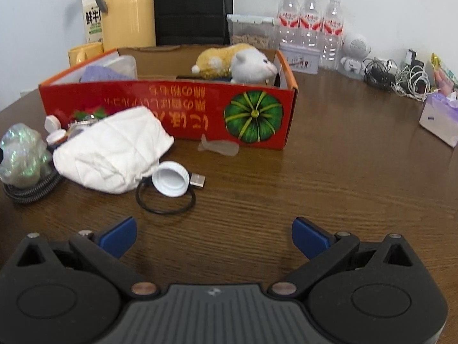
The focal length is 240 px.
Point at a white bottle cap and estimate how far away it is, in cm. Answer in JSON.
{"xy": [170, 178], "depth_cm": 19.1}
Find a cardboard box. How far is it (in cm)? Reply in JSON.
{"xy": [190, 106], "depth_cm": 23.6}
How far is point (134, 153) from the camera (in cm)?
21.1
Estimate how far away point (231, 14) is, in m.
0.57
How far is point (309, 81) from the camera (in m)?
0.48
